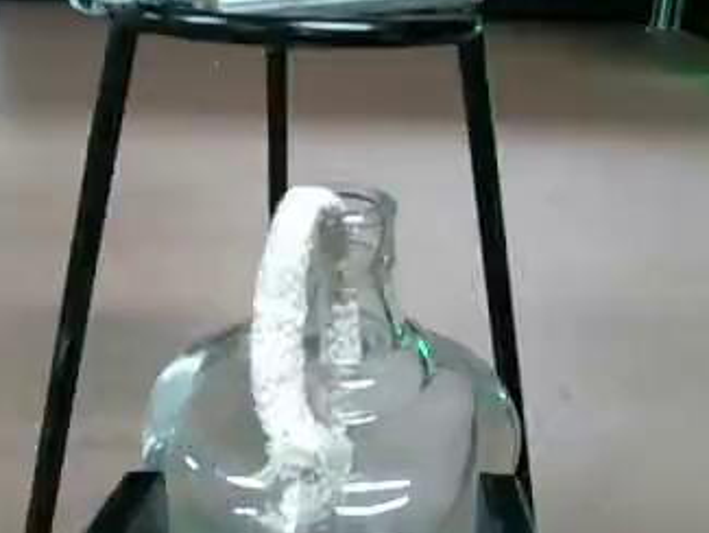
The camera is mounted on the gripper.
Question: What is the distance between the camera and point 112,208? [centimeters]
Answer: Around 43.6 centimeters

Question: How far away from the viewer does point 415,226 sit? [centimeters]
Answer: Around 43.4 centimeters

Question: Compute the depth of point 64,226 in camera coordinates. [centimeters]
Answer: Around 40.9 centimeters

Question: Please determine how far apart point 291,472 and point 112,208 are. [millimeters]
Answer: Around 318 millimeters

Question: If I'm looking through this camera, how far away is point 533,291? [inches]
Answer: Around 14.3 inches

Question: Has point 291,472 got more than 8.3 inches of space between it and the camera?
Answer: No

